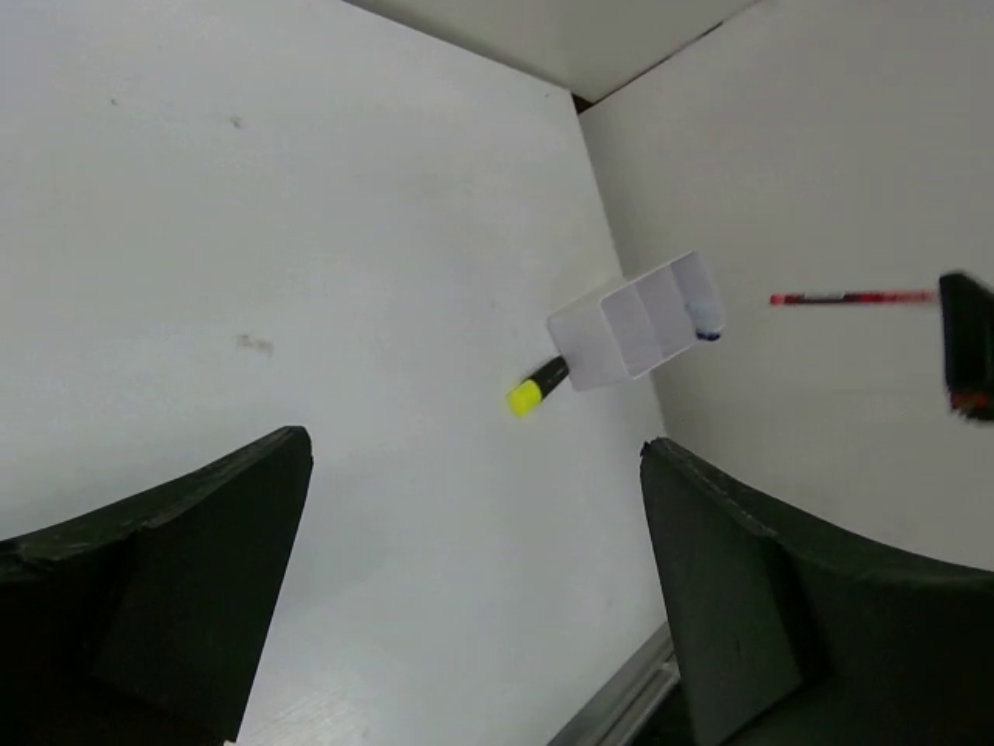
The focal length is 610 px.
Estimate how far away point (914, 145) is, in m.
0.653
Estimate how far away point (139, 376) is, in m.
0.356
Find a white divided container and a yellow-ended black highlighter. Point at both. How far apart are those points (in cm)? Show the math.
White divided container: at (623, 330), depth ≈ 68.1 cm
Yellow-ended black highlighter: at (539, 384), depth ≈ 61.7 cm
Gap across the image ≈ 11.5 cm
Depth gap = 68.1 - 61.7 = 6.4 cm
Straight-line distance = √(gap across the image² + depth gap²) = √(11.5² + 6.4²) = 13.2 cm
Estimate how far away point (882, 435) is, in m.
0.713
